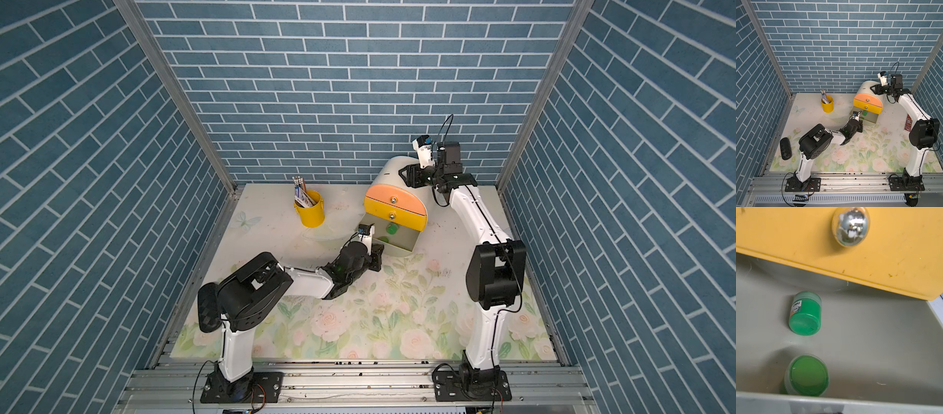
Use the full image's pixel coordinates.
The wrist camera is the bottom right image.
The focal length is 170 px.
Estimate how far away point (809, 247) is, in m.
0.111
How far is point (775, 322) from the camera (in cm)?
17.0
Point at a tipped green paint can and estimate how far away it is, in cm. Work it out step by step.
Location: (805, 314)
Edge pixels: (790, 312), (821, 313)
Span in the image = √((821 - 790)² + (313 - 312)²) = 31 px
True span ≈ 2.9 cm
Depth = focal length · true span / span in the image = 170 · 2.9 / 31 = 15.9 cm
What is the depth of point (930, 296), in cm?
14.3
